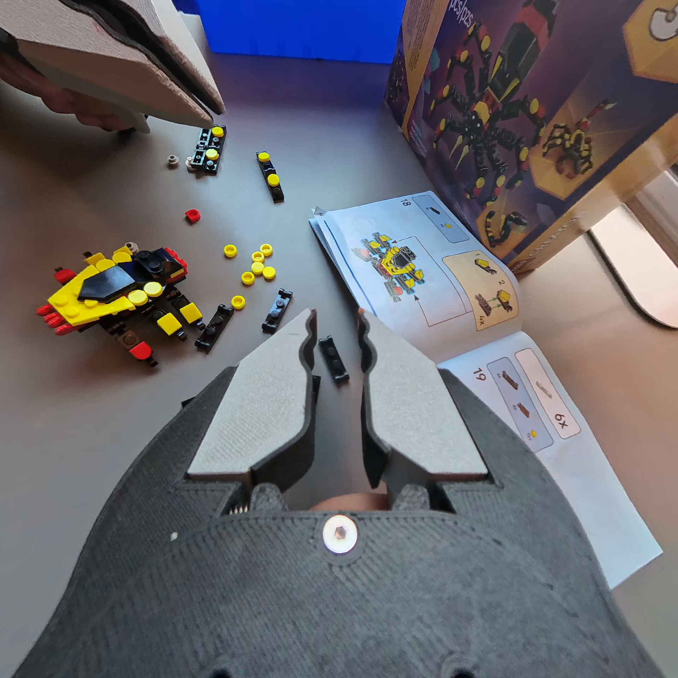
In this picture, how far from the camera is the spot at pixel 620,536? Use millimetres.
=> 150
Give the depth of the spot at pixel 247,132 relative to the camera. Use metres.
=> 0.226
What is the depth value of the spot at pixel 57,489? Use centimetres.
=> 13.2
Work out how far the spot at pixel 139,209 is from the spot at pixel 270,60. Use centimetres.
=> 19.6
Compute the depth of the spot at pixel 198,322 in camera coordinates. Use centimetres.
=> 16.6
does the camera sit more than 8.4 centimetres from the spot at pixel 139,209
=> yes
